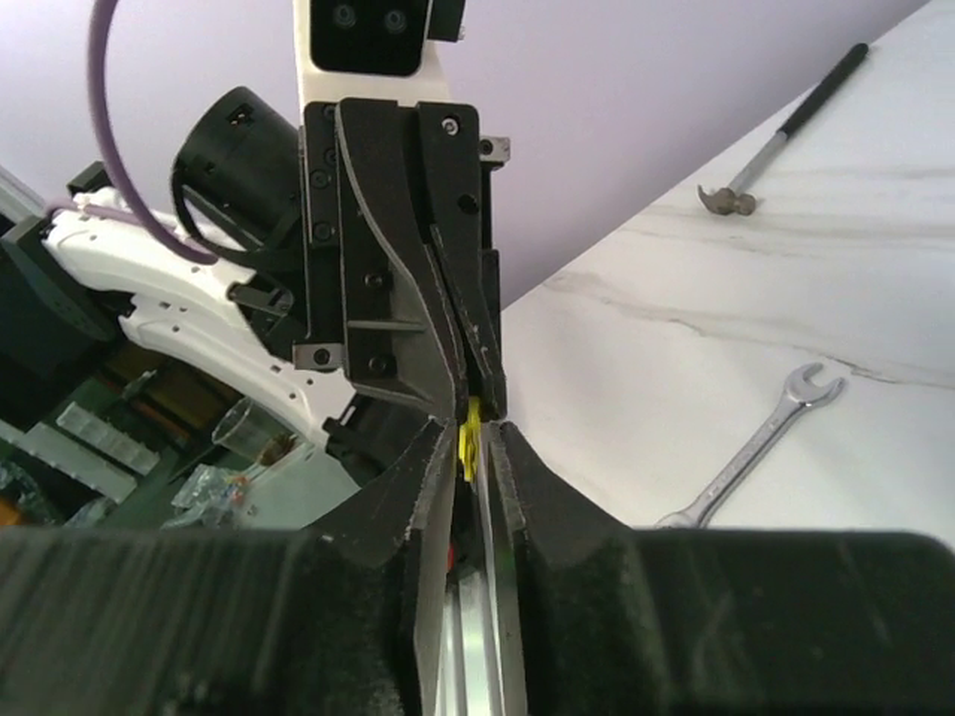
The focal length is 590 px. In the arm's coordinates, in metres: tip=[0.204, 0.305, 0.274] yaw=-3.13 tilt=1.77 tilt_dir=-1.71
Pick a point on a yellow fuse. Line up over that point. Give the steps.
Yellow fuse: at (469, 439)
Where the gripper would land: (459, 433)
Gap right in the image ≈ 0.003 m
Gap up in the image ≈ -0.003 m
Image right, in the arm's axes = (cos(yaw), sin(yaw)) = (cos(-3.13), sin(-3.13)) = (-1.000, -0.012)
Image up, in the arm's axes = (-sin(yaw), cos(yaw)) = (0.012, -1.000)
Move = gap right × image right + gap up × image up = 0.003 × (-1.000, -0.012) + (-0.003) × (0.012, -1.000) = (-0.003, 0.003) m
Target = tip + move = (0.204, 0.305) + (-0.003, 0.003) = (0.201, 0.308) m
Length of the move = √((-0.003)² + 0.003²) = 0.004 m
Lined up to begin with (within 0.02 m)? 0.004 < 0.02, so yes
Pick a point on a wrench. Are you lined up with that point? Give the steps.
Wrench: at (800, 394)
Where the gripper would land: (459, 433)
Gap right in the image ≈ 0.091 m
Gap up in the image ≈ 0.199 m
Image right, in the arm's axes = (cos(yaw), sin(yaw)) = (cos(-3.13), sin(-3.13)) = (-1.000, -0.012)
Image up, in the arm's axes = (-sin(yaw), cos(yaw)) = (0.012, -1.000)
Move = gap right × image right + gap up × image up = 0.091 × (-1.000, -0.012) + 0.199 × (0.012, -1.000) = (-0.089, -0.200) m
Target = tip + move = (0.204, 0.305) + (-0.089, -0.200) = (0.115, 0.105) m
Length of the move = √((-0.089)² + (-0.200)²) = 0.219 m
Lined up (within 0.02 m)? 0.219 ≥ 0.02, so no
